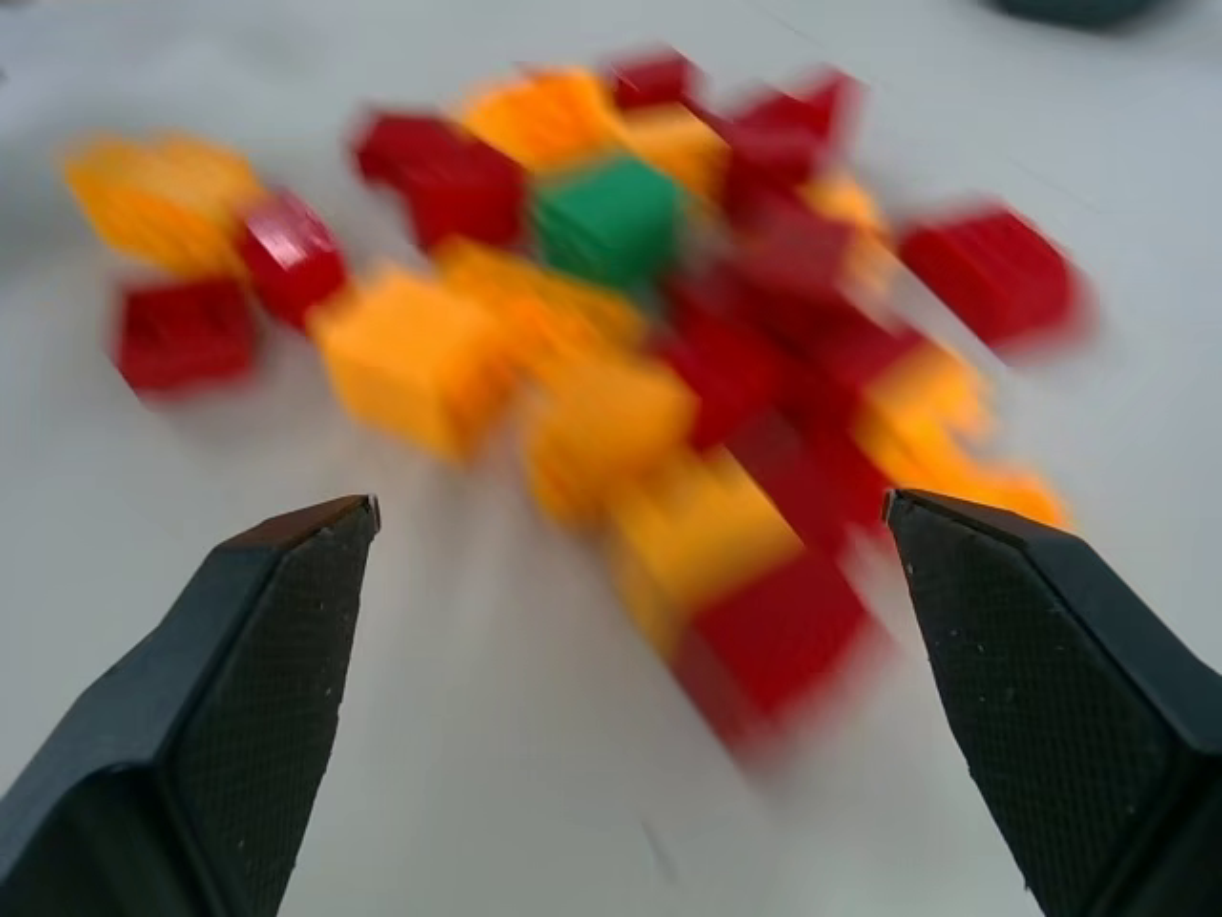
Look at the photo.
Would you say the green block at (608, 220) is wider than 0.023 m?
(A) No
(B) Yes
B
